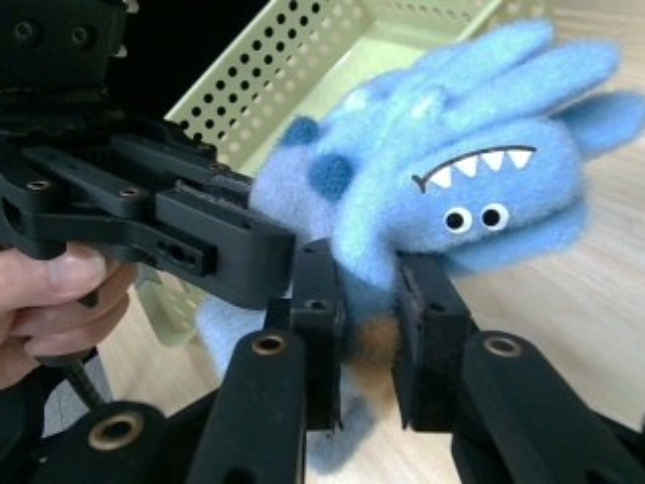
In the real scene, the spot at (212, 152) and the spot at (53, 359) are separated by 4.7 inches, point to point.
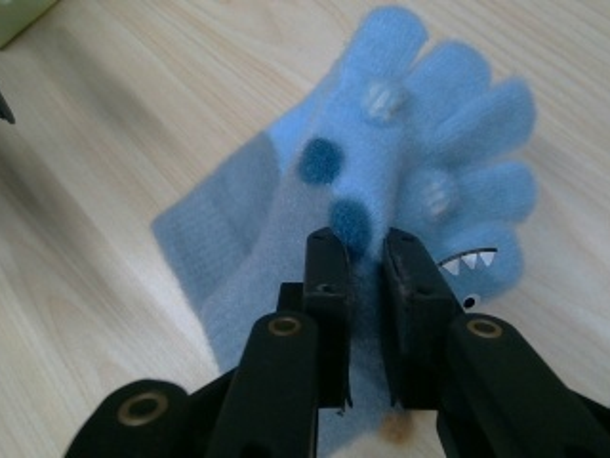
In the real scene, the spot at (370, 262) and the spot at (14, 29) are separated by 10.4 inches, point to point.
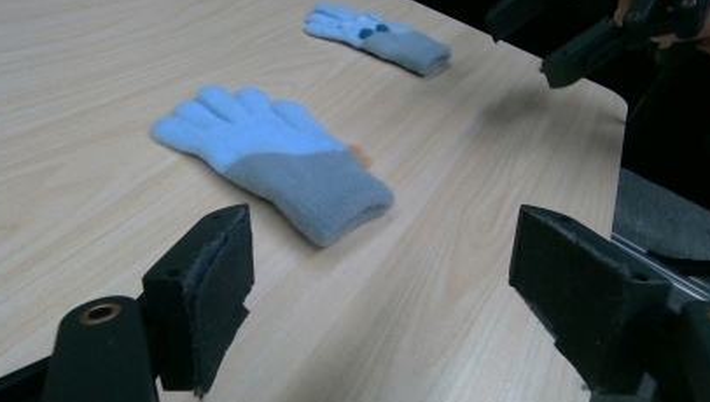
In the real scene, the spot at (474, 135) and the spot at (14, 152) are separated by 10.8 inches, point to point.
